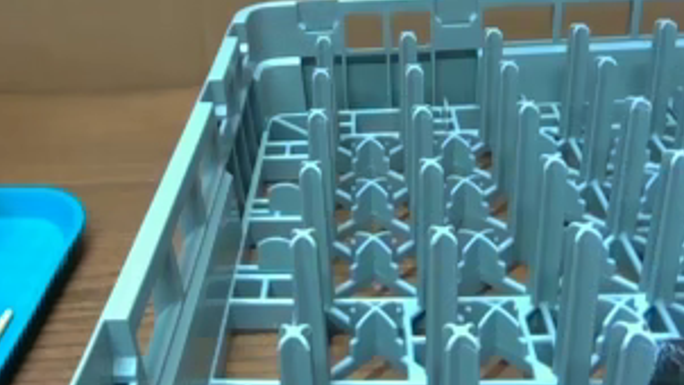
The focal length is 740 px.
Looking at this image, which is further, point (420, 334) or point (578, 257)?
point (420, 334)

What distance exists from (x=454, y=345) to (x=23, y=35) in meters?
0.521

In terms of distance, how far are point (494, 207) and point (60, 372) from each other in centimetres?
26.0

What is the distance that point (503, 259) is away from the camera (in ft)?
1.300

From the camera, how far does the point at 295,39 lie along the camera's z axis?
50.7 centimetres

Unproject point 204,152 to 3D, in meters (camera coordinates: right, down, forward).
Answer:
(-0.066, -0.019, 0.350)

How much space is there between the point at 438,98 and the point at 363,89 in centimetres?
5.3

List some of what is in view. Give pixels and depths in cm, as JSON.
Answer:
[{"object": "dish rack", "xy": [596, 268], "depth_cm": 28.0}]

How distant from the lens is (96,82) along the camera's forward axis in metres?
0.635

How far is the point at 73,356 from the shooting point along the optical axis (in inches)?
14.30

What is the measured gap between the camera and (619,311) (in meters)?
0.351

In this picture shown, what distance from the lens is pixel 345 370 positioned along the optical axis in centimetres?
33.1

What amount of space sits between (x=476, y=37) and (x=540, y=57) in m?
0.044

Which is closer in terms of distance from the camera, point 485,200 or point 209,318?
point 209,318

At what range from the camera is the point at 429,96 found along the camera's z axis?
52.3cm

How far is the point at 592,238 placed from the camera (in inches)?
10.79

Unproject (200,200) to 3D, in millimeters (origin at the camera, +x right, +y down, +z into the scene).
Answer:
(-64, 3, 333)

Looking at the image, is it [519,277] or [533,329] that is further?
[519,277]
